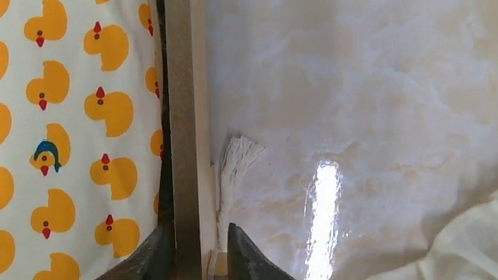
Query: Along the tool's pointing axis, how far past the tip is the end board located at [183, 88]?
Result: 2.8 cm.
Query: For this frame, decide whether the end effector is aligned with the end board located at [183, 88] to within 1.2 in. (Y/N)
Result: N.
